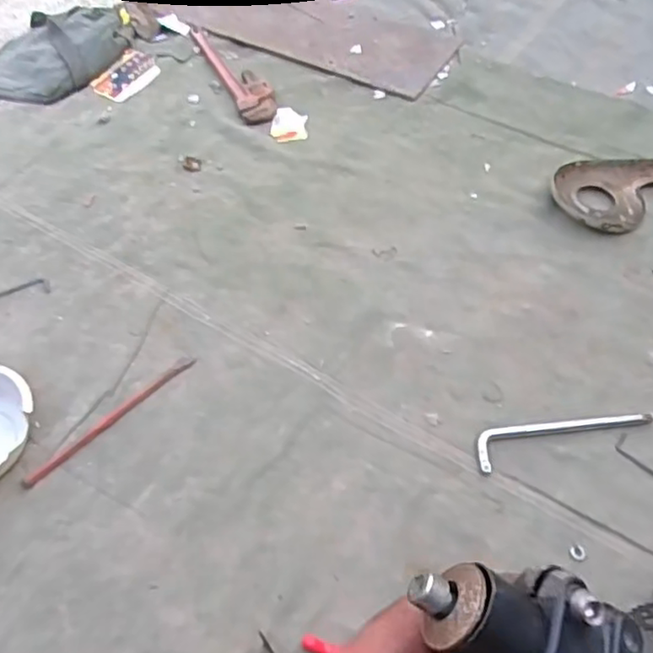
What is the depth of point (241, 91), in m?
1.339
